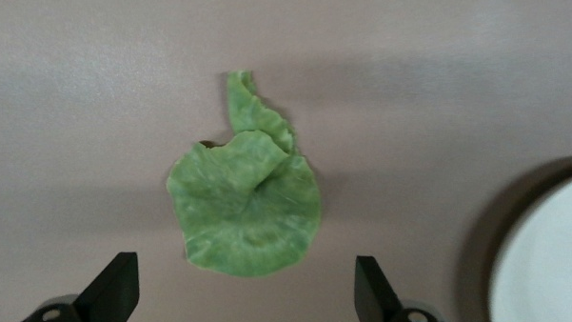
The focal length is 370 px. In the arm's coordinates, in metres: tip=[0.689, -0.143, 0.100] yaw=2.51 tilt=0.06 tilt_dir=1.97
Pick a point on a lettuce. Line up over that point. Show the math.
Lettuce: at (243, 220)
Where the gripper would land: (249, 204)
Offset right in the image ≈ -0.005 m
Offset up in the image ≈ -0.011 m
Image right, in the arm's axes = (cos(yaw), sin(yaw)) = (cos(2.51), sin(2.51)) = (-0.807, 0.590)
Image up, in the arm's axes = (-sin(yaw), cos(yaw)) = (-0.590, -0.807)
Move = offset right × image right + offset up × image up = -0.005 × (-0.807, 0.590) + (-0.011) × (-0.590, -0.807) = (0.011, 0.006) m
Target = tip + move = (0.689, -0.143) + (0.011, 0.006) = (0.700, -0.137) m
Distance to move = √(0.011² + 0.006²) = 0.013 m
Already lined up (within 0.02 m)? 0.013 < 0.02, so yes
